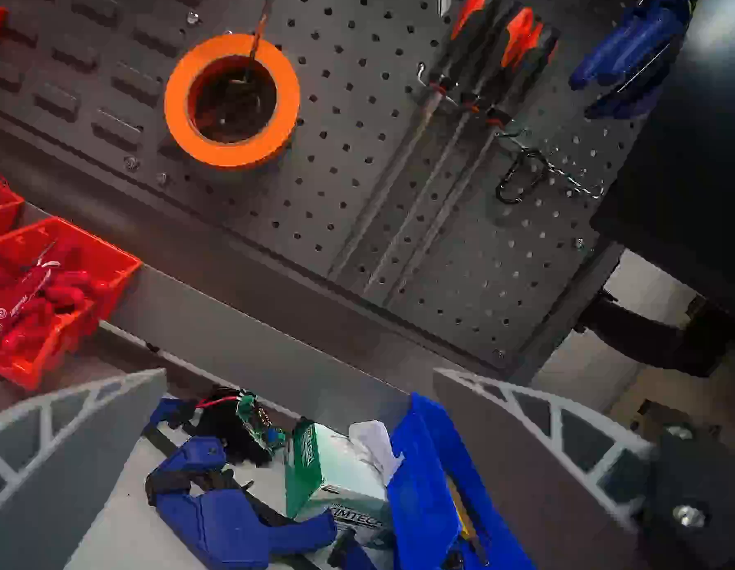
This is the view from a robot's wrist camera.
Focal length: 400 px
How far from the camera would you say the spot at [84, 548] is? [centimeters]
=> 25cm
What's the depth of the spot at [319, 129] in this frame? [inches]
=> 15in
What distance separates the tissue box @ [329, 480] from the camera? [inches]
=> 15in
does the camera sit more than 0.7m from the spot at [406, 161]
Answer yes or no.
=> no
